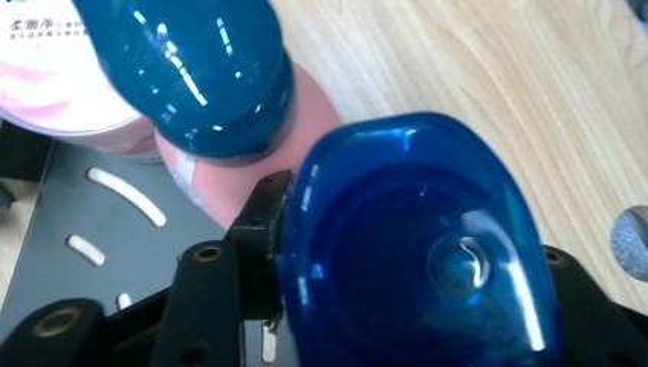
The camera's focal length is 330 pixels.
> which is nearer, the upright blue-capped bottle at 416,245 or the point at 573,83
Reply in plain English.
Of the upright blue-capped bottle at 416,245 and the point at 573,83, the lower depth value goes to the upright blue-capped bottle at 416,245.
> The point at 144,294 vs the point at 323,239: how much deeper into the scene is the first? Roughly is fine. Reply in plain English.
From the viewpoint, the point at 144,294 is farther than the point at 323,239 by approximately 126 millimeters.
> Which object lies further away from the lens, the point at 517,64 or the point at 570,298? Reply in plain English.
From the camera's viewpoint, the farther of the point at 517,64 and the point at 570,298 is the point at 517,64.
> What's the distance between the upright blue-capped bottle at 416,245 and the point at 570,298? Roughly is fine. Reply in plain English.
The real-world distance between the upright blue-capped bottle at 416,245 and the point at 570,298 is approximately 30 millimeters.
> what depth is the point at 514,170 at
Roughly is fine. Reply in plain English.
Seen from the camera, the point at 514,170 lies at a depth of 218 millimeters.
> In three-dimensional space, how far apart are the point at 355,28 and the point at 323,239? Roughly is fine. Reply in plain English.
The direct distance between the point at 355,28 and the point at 323,239 works out to 195 millimeters.
